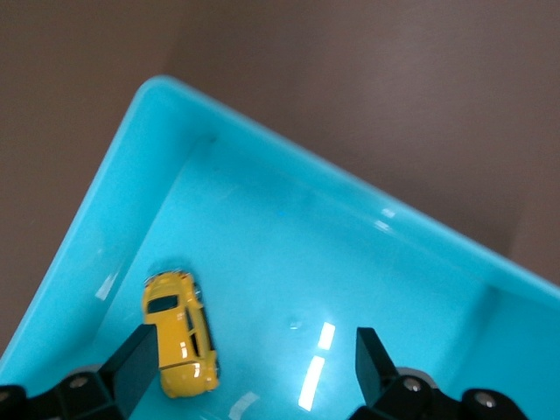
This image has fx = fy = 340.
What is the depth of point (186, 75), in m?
0.296
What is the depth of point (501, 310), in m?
0.283
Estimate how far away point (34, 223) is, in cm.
30.5
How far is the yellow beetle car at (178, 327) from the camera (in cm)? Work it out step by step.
Real span ~ 10.5 cm
Opposite edges: (164, 272), (195, 394)
Span in the image = sqrt((195 - 164)**2 + (394 - 272)**2) = 126 px
Distance = focal length * real span / span in the image = 340 * 10.5 / 126 = 28.3 cm
